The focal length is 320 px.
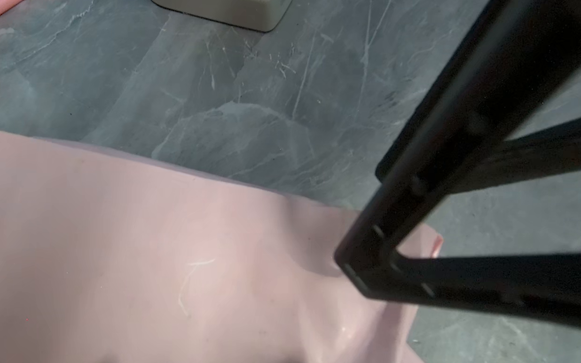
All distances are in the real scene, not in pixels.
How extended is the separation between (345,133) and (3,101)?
27.1 cm

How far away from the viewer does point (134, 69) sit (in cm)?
23.5

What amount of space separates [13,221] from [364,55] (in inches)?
8.91

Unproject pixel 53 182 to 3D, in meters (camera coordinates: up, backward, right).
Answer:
(0.000, -0.110, -0.094)

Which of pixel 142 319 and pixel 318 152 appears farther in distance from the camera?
pixel 318 152

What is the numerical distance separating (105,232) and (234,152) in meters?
0.116

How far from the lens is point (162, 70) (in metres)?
0.235

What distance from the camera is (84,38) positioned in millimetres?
246

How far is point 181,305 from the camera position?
0.321 ft

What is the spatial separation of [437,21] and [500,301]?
22.2cm

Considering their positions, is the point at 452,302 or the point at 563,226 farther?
the point at 563,226

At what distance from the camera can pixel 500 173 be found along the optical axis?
11.8cm

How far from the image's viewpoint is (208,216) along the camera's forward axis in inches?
4.37

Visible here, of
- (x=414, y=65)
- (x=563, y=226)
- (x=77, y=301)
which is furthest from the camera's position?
(x=414, y=65)

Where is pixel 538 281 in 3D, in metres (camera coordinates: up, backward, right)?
(-0.017, -0.067, 0.043)

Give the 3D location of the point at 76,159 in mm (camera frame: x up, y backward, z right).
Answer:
(9, -114, -87)

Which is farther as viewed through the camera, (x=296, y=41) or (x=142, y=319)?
(x=296, y=41)

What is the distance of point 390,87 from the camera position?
231mm

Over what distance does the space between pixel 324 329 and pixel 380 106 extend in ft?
0.520

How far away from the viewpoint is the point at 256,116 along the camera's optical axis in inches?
8.72

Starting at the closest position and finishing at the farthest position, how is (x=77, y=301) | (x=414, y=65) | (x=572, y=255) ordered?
(x=572, y=255), (x=77, y=301), (x=414, y=65)

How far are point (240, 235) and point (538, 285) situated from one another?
75 millimetres

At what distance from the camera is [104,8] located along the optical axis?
0.845 feet
